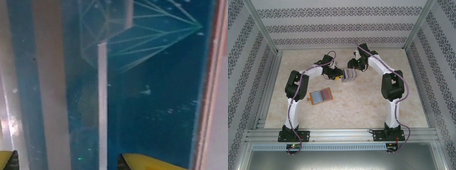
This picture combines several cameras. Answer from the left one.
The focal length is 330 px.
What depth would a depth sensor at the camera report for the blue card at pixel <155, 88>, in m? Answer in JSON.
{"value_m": 0.091}

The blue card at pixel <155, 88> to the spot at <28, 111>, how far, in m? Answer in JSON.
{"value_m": 0.044}

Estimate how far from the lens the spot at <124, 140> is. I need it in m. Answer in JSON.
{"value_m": 0.100}

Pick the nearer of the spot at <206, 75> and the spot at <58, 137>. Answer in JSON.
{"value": "spot at <206, 75>"}

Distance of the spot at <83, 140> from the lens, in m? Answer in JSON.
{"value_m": 0.106}

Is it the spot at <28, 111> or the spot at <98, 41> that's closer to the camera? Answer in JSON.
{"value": "spot at <98, 41>"}

